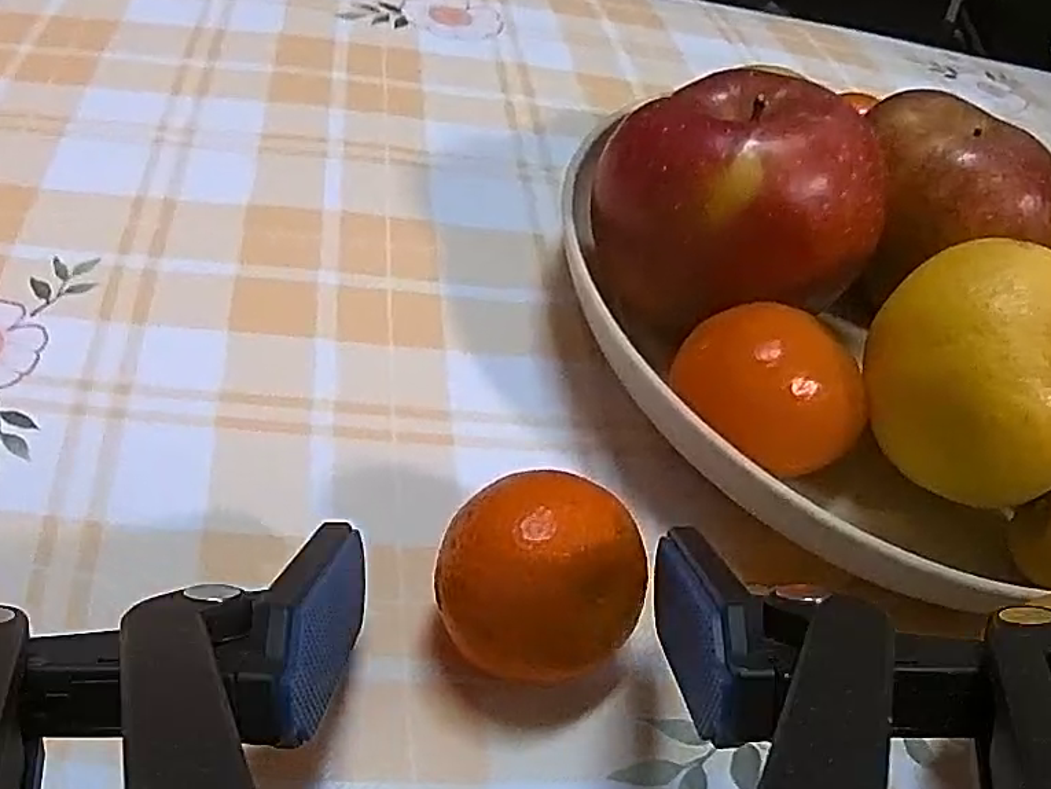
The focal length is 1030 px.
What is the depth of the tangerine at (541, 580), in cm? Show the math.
Actual size ≈ 3.5 cm
Edge pixels: (541, 469), (541, 682)
Size in pixels = 682 − 469 = 213 px
Distance from the camera = focal length × actual size ÷ size in pixels = 1030 × 3.5 ÷ 213 = 16.9 cm
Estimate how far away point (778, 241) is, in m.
0.21
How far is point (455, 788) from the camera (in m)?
0.15
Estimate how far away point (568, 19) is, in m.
0.40
